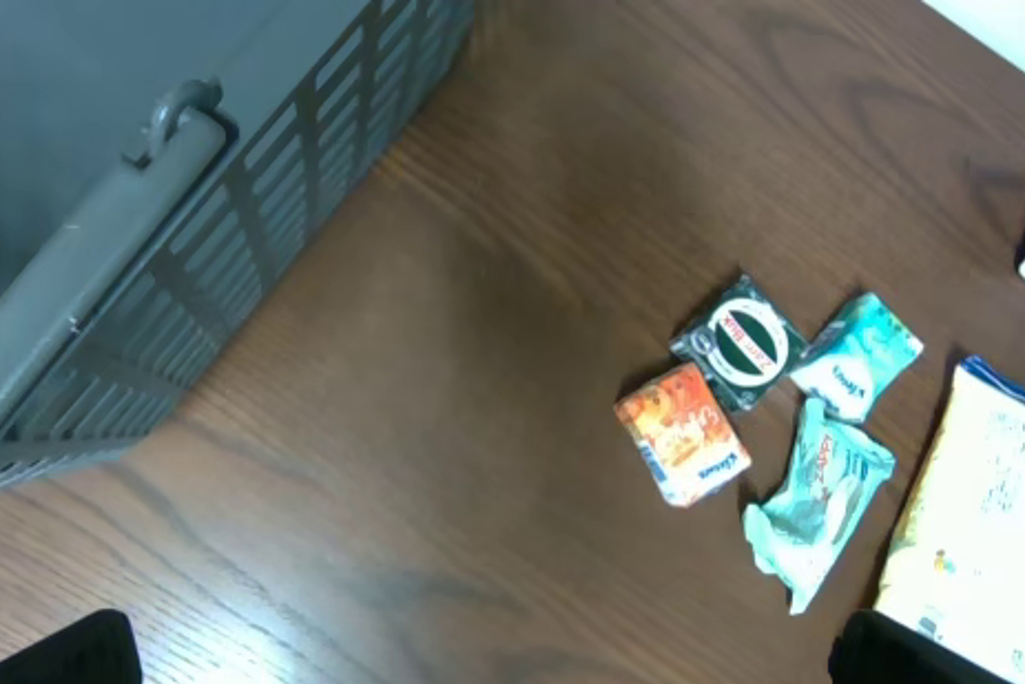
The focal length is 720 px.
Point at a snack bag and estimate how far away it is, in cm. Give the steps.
Pixel: (674, 417)
Endpoints: (652, 381), (714, 491)
Apparent span = √((714 - 652)² + (491 - 381)²) = 126 px
Real span ≈ 7.6 cm
Depth = focal length · real span / apparent span = 720 · 7.6 / 126 = 43.4 cm
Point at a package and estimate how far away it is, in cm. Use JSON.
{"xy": [997, 527], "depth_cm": 45.1}
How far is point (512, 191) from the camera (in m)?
0.47
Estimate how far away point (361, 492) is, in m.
0.43
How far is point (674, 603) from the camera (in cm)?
44.8
